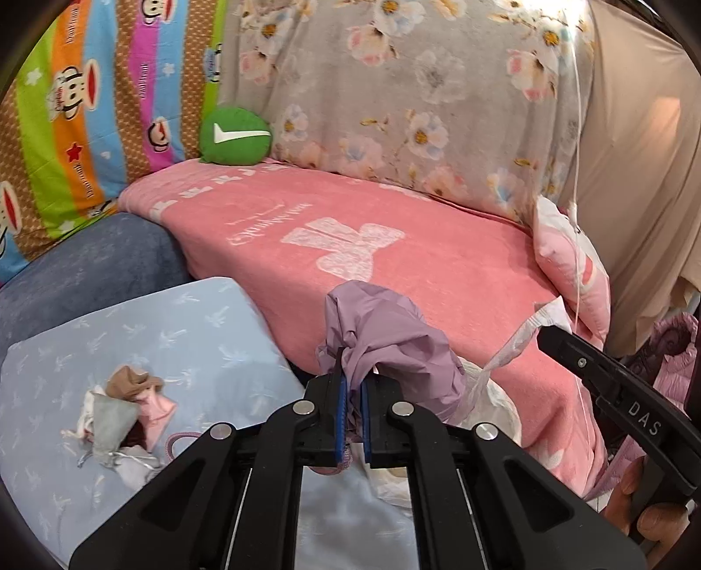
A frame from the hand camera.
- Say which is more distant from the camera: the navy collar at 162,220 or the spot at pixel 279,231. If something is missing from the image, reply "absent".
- absent
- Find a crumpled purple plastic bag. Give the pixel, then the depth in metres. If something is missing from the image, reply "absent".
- 386,342, 0.111 meters
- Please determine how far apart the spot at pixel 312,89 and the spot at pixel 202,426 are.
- 1.136 meters
